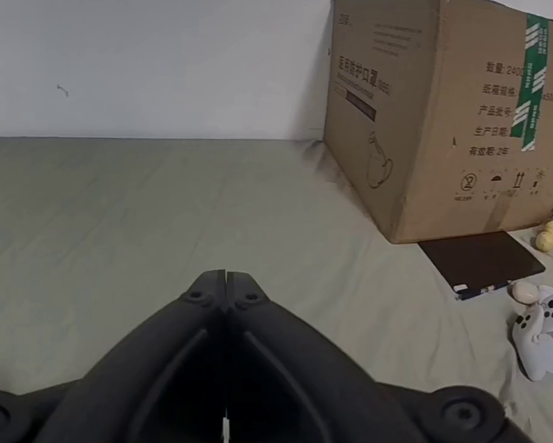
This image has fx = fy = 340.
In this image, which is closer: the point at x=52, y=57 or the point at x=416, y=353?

the point at x=416, y=353

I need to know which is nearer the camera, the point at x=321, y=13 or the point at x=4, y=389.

the point at x=4, y=389

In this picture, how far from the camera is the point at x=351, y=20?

84.1 centimeters

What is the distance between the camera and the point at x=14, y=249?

53.6 centimeters

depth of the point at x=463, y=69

51.6 centimeters

